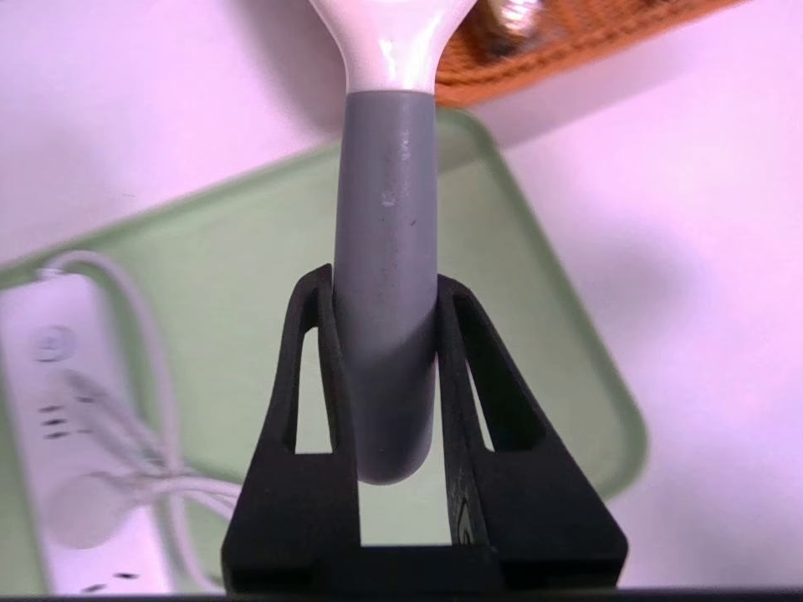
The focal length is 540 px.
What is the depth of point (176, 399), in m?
0.298
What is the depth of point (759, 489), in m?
0.350
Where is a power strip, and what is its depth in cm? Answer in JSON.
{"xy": [48, 314], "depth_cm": 26.8}
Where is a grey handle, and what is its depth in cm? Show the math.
Location: (387, 186)
Opposite edges: (385, 91), (385, 482)
Span in the image = 482 - 91 = 391 px
Real span: about 9.1 cm
Depth = focal length * real span / span in the image = 540 * 9.1 / 391 = 12.6 cm
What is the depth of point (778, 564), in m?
0.341
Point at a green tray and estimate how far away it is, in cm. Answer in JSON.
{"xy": [216, 253], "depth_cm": 32.0}
